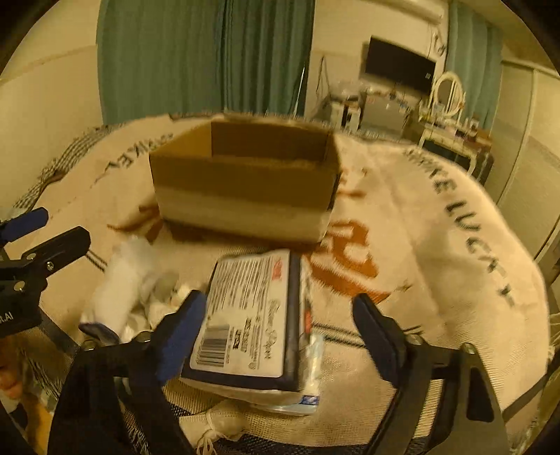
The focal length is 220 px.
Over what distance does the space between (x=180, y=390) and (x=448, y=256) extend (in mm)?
322

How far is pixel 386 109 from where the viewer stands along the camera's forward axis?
4.785ft

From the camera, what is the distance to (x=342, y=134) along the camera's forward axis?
23.25 inches

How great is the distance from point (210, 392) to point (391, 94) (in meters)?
2.201

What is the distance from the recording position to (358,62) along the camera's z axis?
147.2cm

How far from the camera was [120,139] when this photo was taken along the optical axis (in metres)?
0.427

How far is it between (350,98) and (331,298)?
186.0 centimetres

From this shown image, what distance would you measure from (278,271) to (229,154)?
0.289 metres

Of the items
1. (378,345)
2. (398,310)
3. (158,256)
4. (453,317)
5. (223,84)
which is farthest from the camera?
(223,84)

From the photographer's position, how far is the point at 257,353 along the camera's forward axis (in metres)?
0.112

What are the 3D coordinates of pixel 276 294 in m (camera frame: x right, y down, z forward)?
(-0.002, 0.040, 0.142)

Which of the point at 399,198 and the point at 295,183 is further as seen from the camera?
the point at 399,198

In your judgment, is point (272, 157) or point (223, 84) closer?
point (272, 157)

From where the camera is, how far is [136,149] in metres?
0.426

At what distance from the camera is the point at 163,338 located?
6.5cm

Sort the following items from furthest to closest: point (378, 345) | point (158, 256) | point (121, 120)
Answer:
point (121, 120) → point (158, 256) → point (378, 345)

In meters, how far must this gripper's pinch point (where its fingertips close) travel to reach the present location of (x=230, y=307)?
0.040

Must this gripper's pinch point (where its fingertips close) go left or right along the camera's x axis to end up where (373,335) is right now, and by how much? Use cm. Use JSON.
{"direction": "right", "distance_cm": 3.9}

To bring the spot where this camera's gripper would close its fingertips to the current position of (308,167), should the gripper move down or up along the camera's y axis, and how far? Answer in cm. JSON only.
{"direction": "up", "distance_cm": 9.9}

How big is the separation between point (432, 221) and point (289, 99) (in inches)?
84.22

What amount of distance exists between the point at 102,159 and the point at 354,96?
6.046ft

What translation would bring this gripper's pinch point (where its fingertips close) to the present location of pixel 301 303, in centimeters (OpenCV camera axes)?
(1.4, 1.0, 1.0)

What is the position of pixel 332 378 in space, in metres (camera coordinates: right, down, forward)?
(0.046, 0.122, 0.151)

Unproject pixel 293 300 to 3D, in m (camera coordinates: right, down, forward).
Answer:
(0.009, 0.043, 0.138)

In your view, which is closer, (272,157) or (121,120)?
(272,157)

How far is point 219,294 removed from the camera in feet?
0.509

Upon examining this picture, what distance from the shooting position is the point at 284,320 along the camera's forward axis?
0.127 meters
